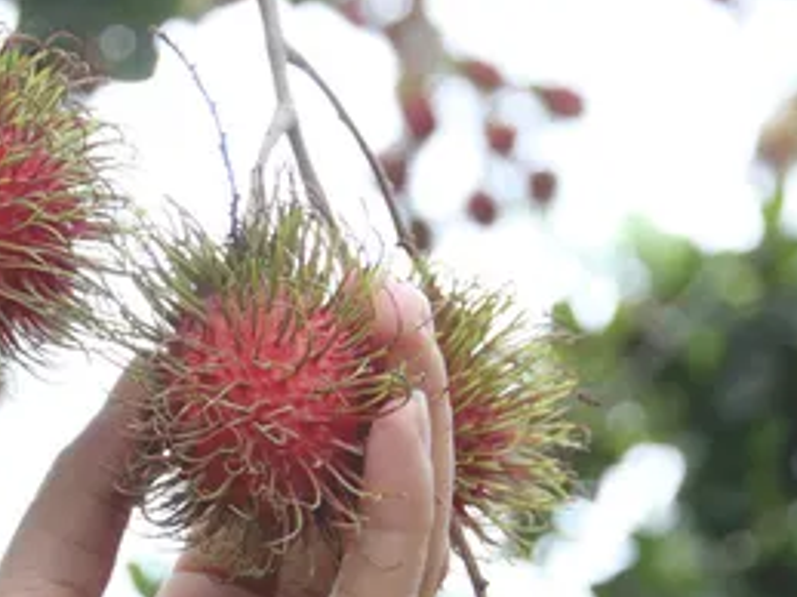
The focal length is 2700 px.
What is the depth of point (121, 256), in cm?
48.4
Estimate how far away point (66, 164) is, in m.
0.494
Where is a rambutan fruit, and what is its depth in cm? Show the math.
Position in the image: (260, 386)
Edge pixels: (241, 573), (275, 204)
Apparent size = sqrt((275 - 241)^2 + (573 - 204)^2) = 371 px
True size: about 6.4 cm
Depth = focal length * true size / apparent size = 2700 * 6.4 / 371 = 46.6 cm
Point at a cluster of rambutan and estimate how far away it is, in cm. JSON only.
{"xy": [180, 303], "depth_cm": 47.4}
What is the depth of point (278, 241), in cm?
46.6
